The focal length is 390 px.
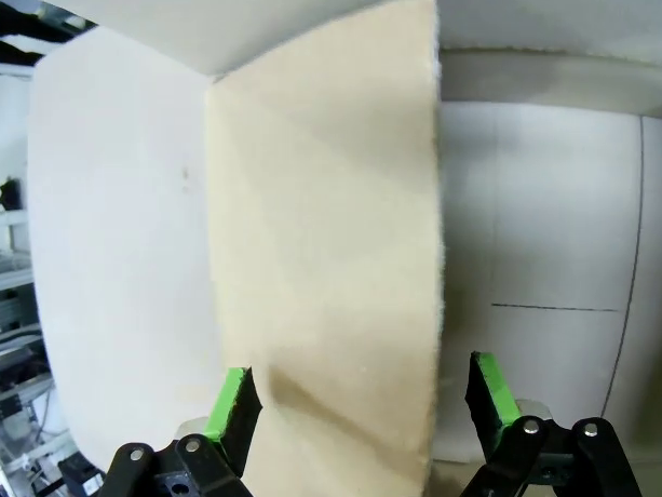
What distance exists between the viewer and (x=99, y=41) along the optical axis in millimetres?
325

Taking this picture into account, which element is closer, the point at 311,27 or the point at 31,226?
the point at 311,27

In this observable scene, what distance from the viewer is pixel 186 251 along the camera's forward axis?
315 mm

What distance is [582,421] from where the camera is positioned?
0.278 ft

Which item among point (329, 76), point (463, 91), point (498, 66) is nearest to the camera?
point (329, 76)

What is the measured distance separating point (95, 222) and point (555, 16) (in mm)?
414

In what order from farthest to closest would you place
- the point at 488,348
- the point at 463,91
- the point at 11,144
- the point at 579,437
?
the point at 11,144 → the point at 488,348 → the point at 463,91 → the point at 579,437

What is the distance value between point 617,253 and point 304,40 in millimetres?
213

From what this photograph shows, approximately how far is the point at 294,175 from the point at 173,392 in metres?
0.32

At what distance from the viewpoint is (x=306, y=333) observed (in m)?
0.13

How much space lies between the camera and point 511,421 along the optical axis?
0.10 metres

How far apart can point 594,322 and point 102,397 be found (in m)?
0.52

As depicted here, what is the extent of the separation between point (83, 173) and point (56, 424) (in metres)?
1.90

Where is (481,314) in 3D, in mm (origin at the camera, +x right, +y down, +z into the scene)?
(95, 42, 232)

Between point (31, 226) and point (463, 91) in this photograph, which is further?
point (31, 226)

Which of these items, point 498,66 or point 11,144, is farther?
point 11,144

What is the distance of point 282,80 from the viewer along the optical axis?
123 mm

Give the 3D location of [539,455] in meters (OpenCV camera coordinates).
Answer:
(0.054, 0.053, 0.081)

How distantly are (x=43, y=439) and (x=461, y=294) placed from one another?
7.117 ft

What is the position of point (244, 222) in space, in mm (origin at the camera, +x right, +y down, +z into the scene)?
(-34, -11, 153)

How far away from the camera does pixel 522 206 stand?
8.43 inches

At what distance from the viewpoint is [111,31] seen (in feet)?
1.04

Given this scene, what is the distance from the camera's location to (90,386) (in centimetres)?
42.0
